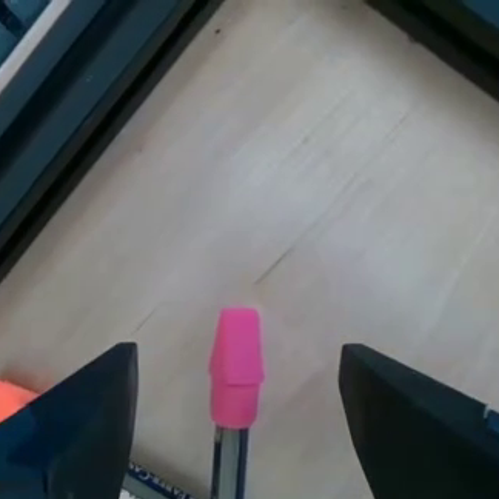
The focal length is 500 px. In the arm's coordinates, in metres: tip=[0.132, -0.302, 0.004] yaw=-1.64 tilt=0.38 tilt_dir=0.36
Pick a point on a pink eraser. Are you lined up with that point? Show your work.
Pink eraser: at (234, 367)
Spot straight below the gripper: (247, 361)
Gap right in the image ≈ -0.003 m
Gap up in the image ≈ -0.001 m
Image right, in the arm's axes = (cos(yaw), sin(yaw)) = (cos(-1.64), sin(-1.64)) = (-0.069, -0.998)
Image up, in the arm's axes = (-sin(yaw), cos(yaw)) = (0.998, -0.069)
Move = gap right × image right + gap up × image up = -0.003 × (-0.069, -0.998) + (-0.001) × (0.998, -0.069) = (-0.001, 0.003) m
New position = tip + move = (0.132, -0.302) + (-0.001, 0.003) = (0.131, -0.299) m
Distance to move = √((-0.001)² + 0.003²) = 0.003 m
Lined up (within 0.02 m)? 0.003 < 0.02, so yes
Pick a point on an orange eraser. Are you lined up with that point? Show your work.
Orange eraser: at (2, 398)
Spot straight below the gripper: (247, 361)
Gap right in the image ≈ -0.064 m
Gap up in the image ≈ -0.013 m
Image right, in the arm's axes = (cos(yaw), sin(yaw)) = (cos(-1.64), sin(-1.64)) = (-0.069, -0.998)
Image up, in the arm's axes = (-sin(yaw), cos(yaw)) = (0.998, -0.069)
Move = gap right × image right + gap up × image up = -0.064 × (-0.069, -0.998) + (-0.013) × (0.998, -0.069) = (-0.009, 0.065) m
New position = tip + move = (0.132, -0.302) + (-0.009, 0.065) = (0.123, -0.237) m
Distance to move = √((-0.009)² + 0.065²) = 0.066 m
Lined up (within 0.02 m)? 0.066 ≥ 0.02, so no
